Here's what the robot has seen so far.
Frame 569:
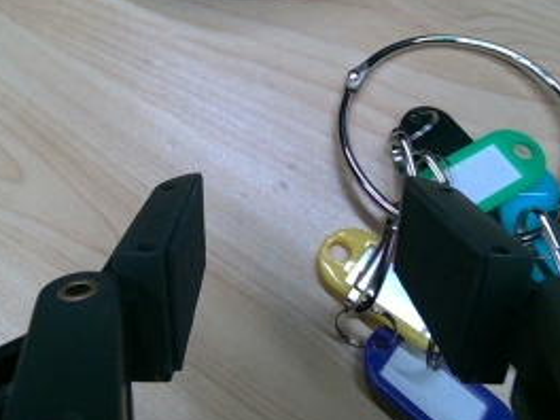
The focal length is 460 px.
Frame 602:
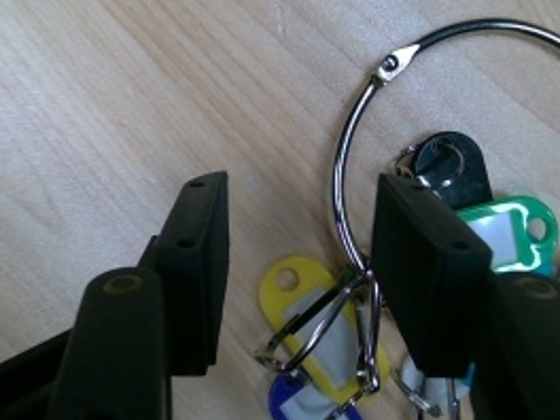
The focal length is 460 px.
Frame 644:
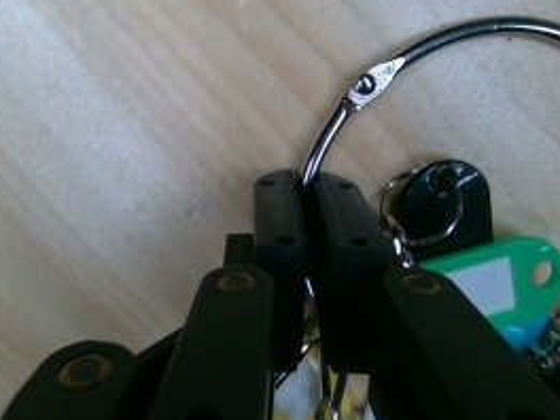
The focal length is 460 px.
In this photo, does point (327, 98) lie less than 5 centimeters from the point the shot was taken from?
No.
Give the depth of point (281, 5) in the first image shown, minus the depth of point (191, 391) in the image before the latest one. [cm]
4.6 centimeters.
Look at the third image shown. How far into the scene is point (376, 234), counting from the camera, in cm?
About 7.5 centimeters.
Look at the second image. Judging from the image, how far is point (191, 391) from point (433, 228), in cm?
About 9.3 centimeters.
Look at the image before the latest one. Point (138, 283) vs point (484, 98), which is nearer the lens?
Point (138, 283).
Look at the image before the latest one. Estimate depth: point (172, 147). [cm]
About 12.4 centimeters.
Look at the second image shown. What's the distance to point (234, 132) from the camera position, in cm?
About 12.6 centimeters.
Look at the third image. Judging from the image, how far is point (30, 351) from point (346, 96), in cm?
About 10.0 centimeters.
